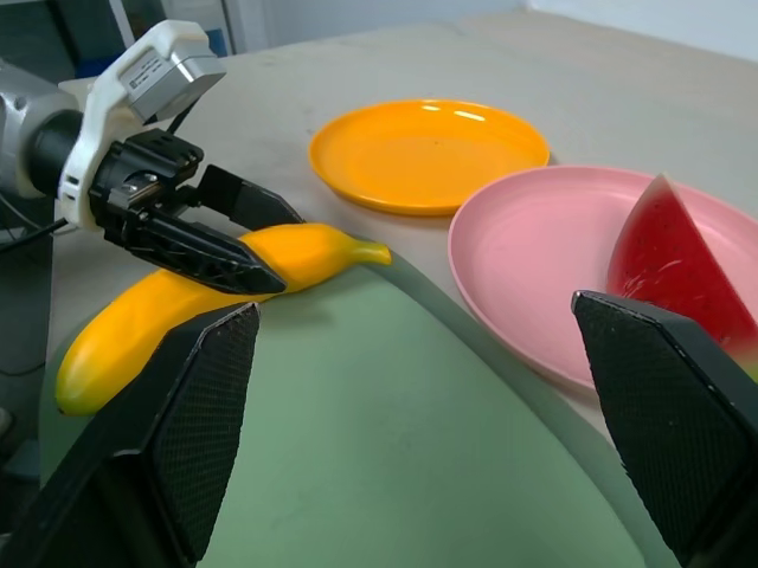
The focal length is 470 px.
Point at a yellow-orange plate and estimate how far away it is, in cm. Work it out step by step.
Position in the image: (426, 154)
Endpoints: (310, 158), (550, 158)
Apparent size = 550 - 310 = 240 px
True size: about 19.2 cm
Depth = focal length * true size / apparent size = 470 * 19.2 / 240 = 37.6 cm
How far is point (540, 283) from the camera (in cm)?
27.3
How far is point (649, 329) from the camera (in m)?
0.076
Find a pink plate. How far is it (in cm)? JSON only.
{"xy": [546, 253], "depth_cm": 29.4}
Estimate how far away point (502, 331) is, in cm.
22.5
